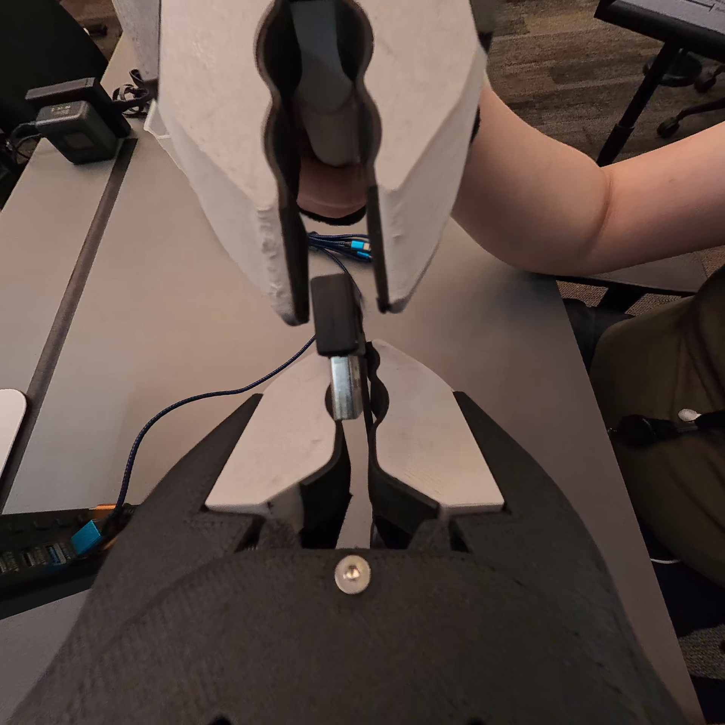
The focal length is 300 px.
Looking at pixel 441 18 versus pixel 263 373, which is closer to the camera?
pixel 441 18

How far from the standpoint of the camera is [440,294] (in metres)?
0.35

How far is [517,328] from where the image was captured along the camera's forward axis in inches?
12.87

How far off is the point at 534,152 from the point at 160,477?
42.5 centimetres

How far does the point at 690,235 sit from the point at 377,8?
32.6 centimetres

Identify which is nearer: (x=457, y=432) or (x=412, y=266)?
(x=412, y=266)

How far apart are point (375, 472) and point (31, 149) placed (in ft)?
8.97

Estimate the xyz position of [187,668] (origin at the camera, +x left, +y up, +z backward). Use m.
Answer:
(0.023, -0.041, -0.041)

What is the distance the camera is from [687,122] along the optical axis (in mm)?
1390

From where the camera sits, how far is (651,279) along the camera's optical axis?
461mm

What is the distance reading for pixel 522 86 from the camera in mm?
1575

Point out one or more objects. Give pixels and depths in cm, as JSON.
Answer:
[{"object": "bare forearm", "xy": [549, 204], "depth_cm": 24.6}]

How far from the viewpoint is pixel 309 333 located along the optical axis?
1.123 ft

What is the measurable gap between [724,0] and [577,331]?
0.49 metres

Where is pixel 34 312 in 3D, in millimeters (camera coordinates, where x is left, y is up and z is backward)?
(409, 63, -380)

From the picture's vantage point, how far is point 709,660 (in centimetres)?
73.8

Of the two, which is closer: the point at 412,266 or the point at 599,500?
the point at 412,266

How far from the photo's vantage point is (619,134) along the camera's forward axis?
1.971ft
